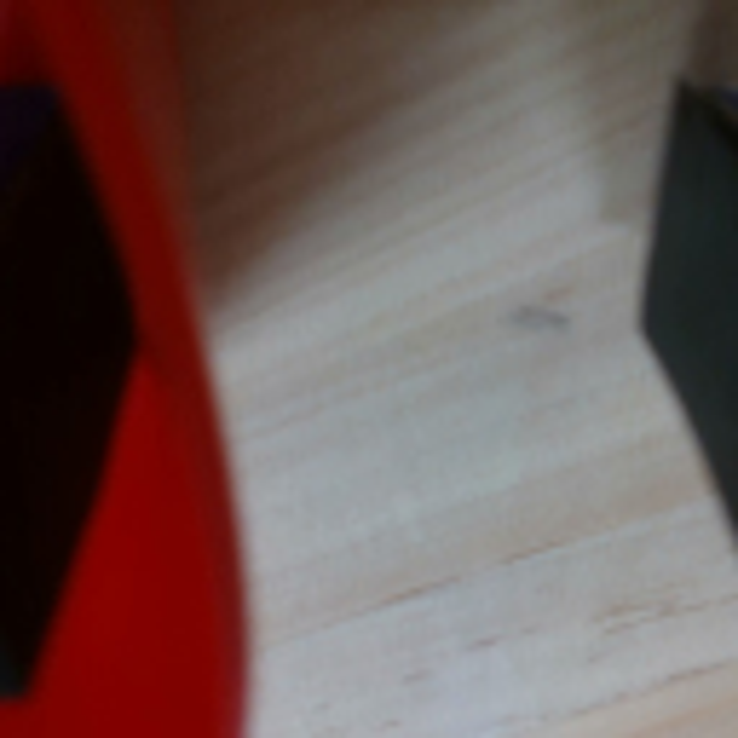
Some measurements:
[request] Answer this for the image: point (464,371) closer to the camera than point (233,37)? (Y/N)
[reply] N
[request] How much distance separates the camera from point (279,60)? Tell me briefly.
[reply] It's about 69 mm away.
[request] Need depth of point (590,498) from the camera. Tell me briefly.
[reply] Roughly 102 mm from the viewpoint.
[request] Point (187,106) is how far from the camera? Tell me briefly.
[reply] Estimated at 72 mm.
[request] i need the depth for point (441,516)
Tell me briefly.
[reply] Point (441,516) sits about 102 mm away.
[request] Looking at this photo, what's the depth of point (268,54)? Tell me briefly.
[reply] That's 69 mm.
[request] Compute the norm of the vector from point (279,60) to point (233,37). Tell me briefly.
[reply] Roughly 5 mm.
